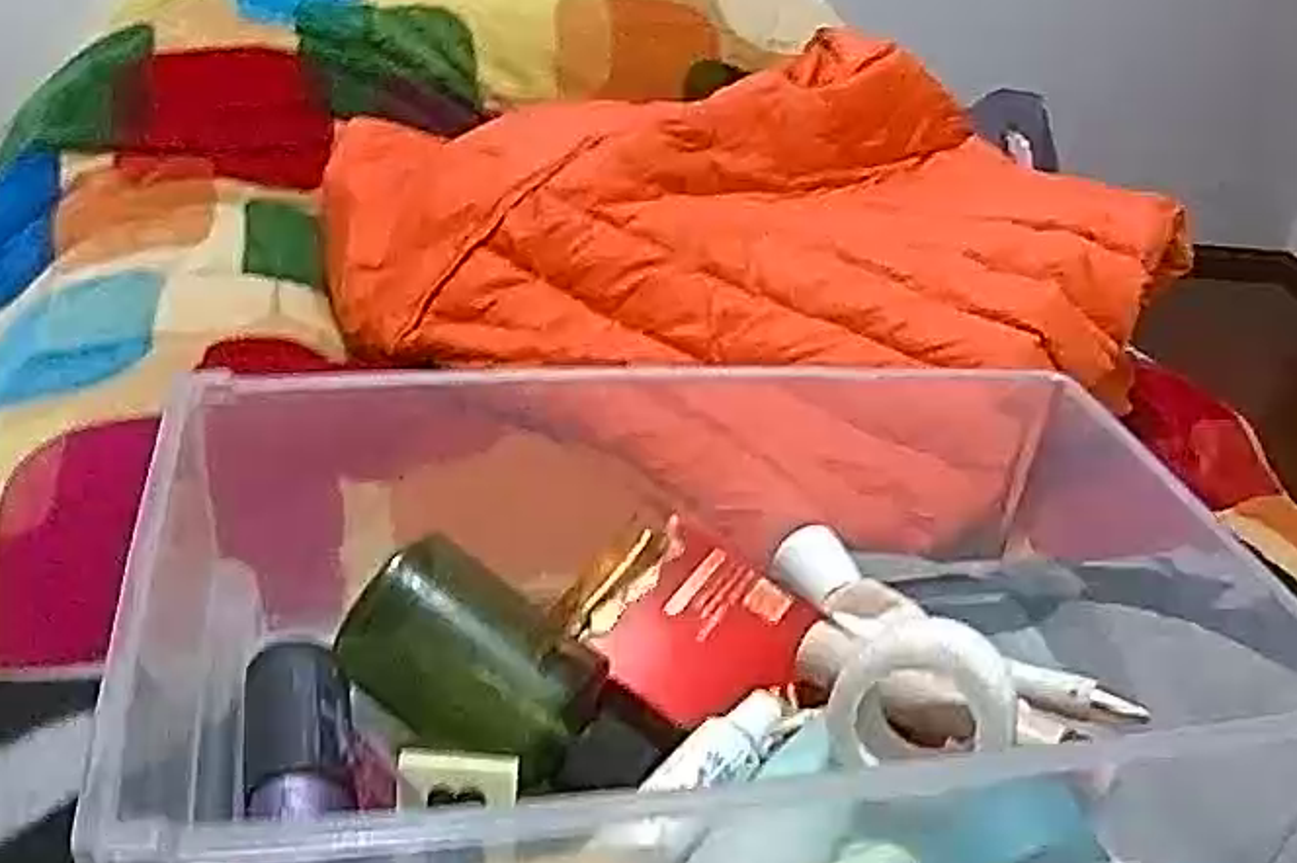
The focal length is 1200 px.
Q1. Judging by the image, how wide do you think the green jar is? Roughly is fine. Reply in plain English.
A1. About 41 millimetres.

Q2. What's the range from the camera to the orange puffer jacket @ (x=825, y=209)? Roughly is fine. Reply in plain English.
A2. I'd estimate 649 millimetres.

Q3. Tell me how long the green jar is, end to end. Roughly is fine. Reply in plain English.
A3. It comes to about 58 millimetres.

